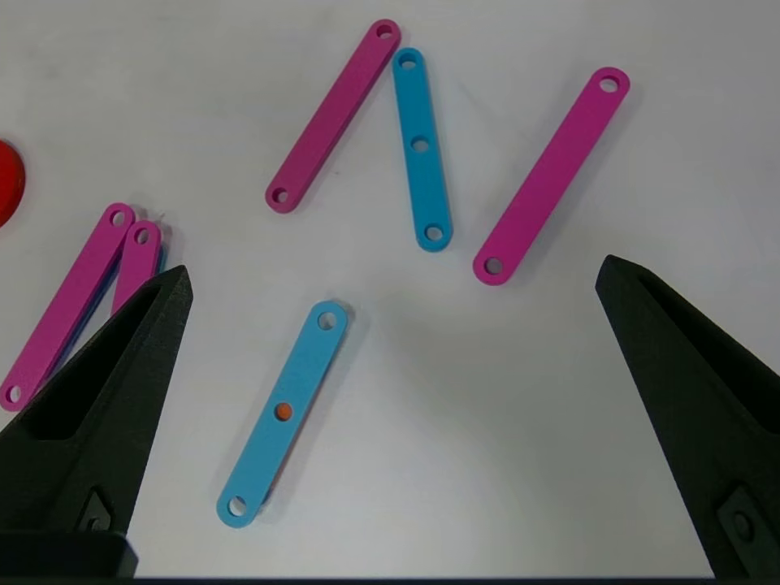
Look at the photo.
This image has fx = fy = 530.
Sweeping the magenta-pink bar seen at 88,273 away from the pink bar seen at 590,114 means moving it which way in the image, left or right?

left

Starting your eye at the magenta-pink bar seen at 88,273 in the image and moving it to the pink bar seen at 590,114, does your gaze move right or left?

right

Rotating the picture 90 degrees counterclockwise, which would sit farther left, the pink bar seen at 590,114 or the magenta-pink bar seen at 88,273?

the pink bar

